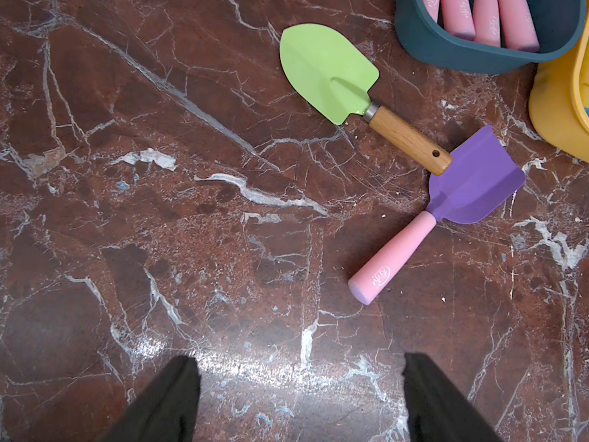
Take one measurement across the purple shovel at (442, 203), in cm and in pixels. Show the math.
Actual size ≈ 19.5 cm
Edges: (353, 275), (507, 153)
Size in pixels = √((507 - 353)² + (275 - 153)²) = 196 px
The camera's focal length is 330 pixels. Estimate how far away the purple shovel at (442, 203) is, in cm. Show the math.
Distance = focal length · actual size / size in pixels = 330 · 19.5 / 196 = 32.8 cm
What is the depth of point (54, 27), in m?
0.29
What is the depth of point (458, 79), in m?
0.34
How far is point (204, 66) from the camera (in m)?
0.30
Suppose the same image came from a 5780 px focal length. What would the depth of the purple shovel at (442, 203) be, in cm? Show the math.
Distance = focal length · actual size / size in pixels = 5780 · 19.5 / 196 = 575.1 cm
